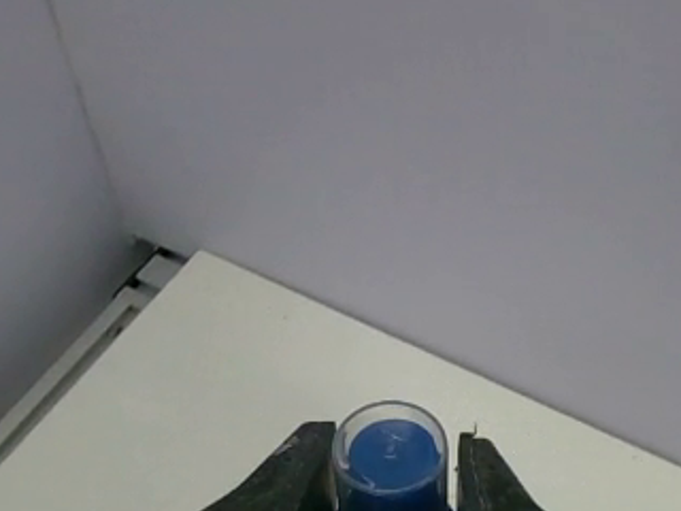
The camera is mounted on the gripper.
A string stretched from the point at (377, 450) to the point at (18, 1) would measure 14 inches.
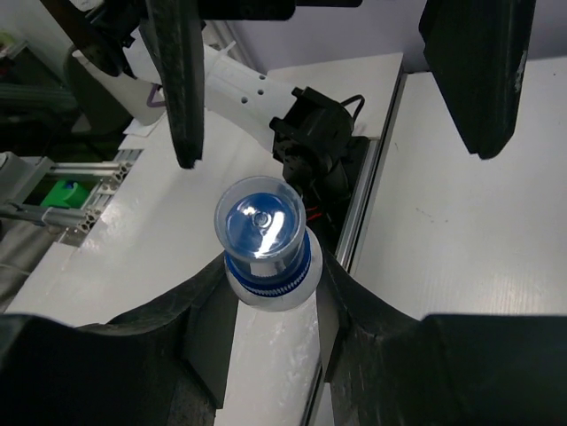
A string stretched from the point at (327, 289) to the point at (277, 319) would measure 13 inches.
